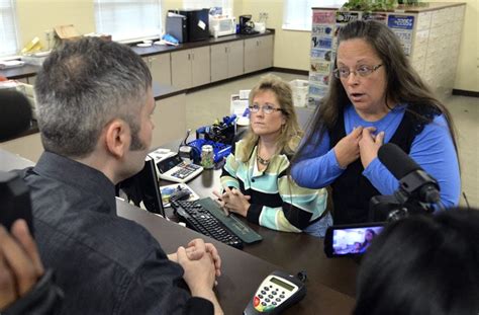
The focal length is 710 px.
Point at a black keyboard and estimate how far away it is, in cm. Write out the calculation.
Pixel: (204, 222)
Endpoints: (171, 201), (242, 246)
Apparent size = sqrt((242 - 171)^2 + (246 - 201)^2) = 84 px
Actual size: about 36.9 cm
Depth = focal length * actual size / apparent size = 710 * 36.9 / 84 = 311.9 cm
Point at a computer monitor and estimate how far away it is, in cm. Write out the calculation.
Pixel: (144, 188)
Endpoints: (138, 172), (155, 213)
Apparent size = sqrt((155 - 138)^2 + (213 - 172)^2) = 44 px
Actual size: about 17.9 cm
Depth = focal length * actual size / apparent size = 710 * 17.9 / 44 = 288.8 cm
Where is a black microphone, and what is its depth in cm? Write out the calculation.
Pixel: (409, 174)
Endpoints: (381, 146), (437, 202)
Apparent size = sqrt((437 - 381)^2 + (202 - 146)^2) = 79 px
Actual size: about 21.3 cm
Depth = focal length * actual size / apparent size = 710 * 21.3 / 79 = 191.4 cm
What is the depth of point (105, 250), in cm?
203.0
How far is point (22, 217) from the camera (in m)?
1.677
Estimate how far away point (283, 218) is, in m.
3.115
